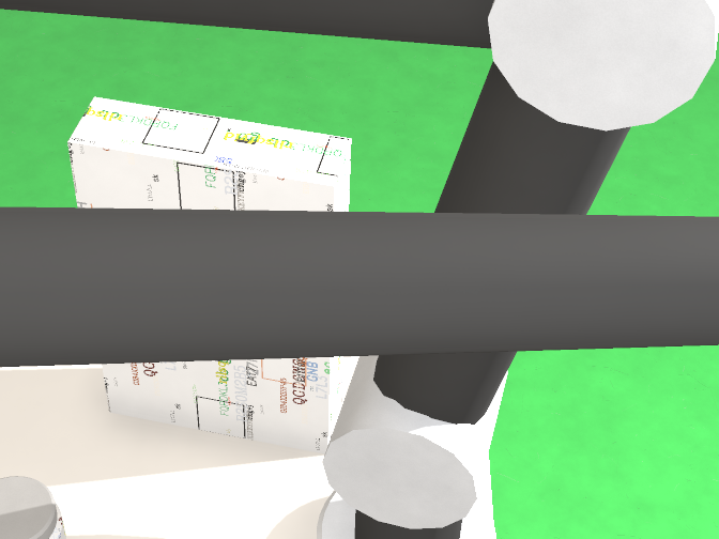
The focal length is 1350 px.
quick q: the spot at pixel [274, 406] farther from cam than the spot at pixel [368, 210]? Write 1 for yes and 0 for no.
0
The spot at pixel [155, 379] and the spot at pixel [203, 36]: distance in metres?
approximately 1.949m
How far is the spot at pixel [274, 406] located from the spot at pixel [482, 2] in metres?
approximately 0.515m
